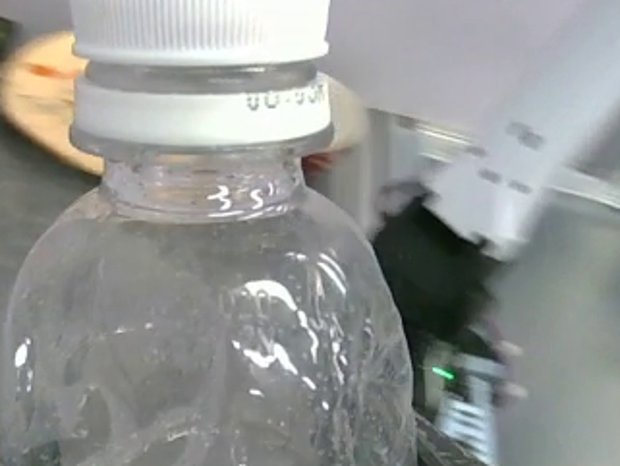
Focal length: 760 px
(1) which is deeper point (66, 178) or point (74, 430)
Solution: point (66, 178)
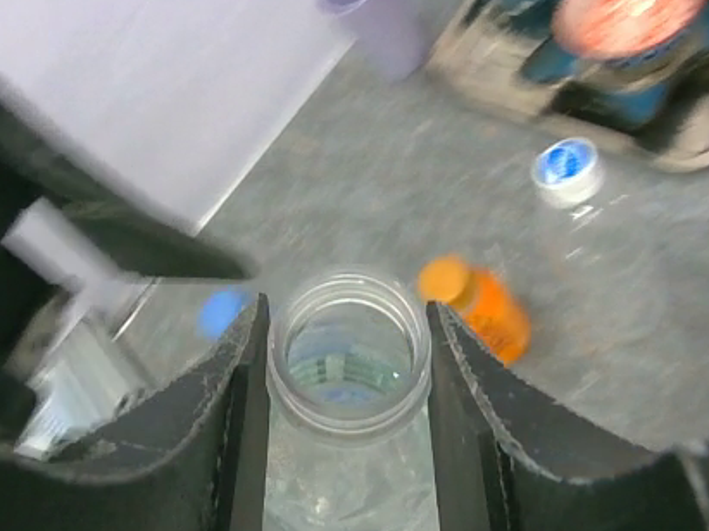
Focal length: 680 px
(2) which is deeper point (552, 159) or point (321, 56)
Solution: point (321, 56)
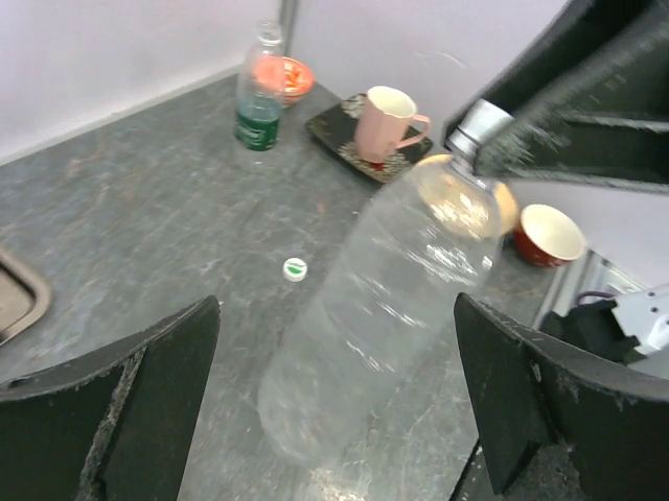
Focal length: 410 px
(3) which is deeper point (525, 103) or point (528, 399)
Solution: point (525, 103)
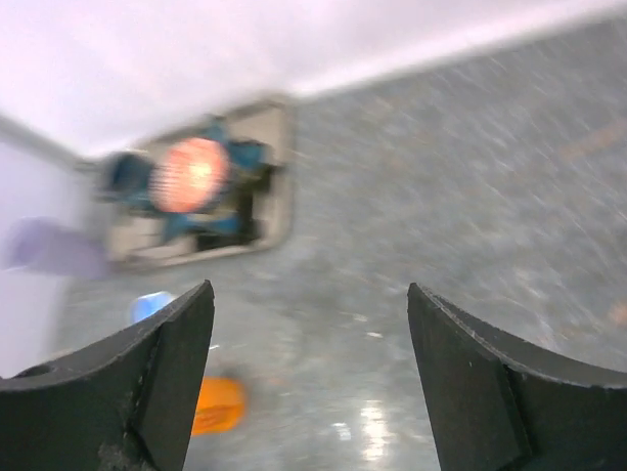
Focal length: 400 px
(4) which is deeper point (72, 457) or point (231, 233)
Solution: point (231, 233)
